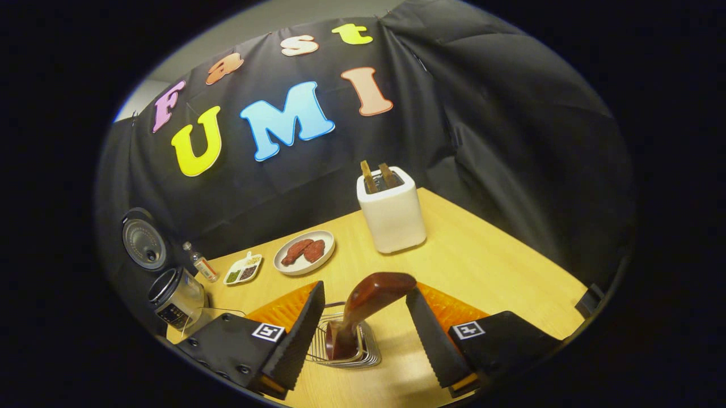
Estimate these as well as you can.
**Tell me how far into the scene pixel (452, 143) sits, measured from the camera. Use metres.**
Approximately 0.76 metres.

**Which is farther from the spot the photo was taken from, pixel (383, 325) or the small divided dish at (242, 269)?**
It's the small divided dish at (242, 269).

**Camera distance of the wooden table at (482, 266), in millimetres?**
The wooden table at (482, 266) sits about 271 millimetres away.

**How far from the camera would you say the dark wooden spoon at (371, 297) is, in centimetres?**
Its depth is about 10 centimetres.

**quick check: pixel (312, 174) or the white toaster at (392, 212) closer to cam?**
The white toaster at (392, 212) is closer.

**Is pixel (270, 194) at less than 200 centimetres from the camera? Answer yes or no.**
yes

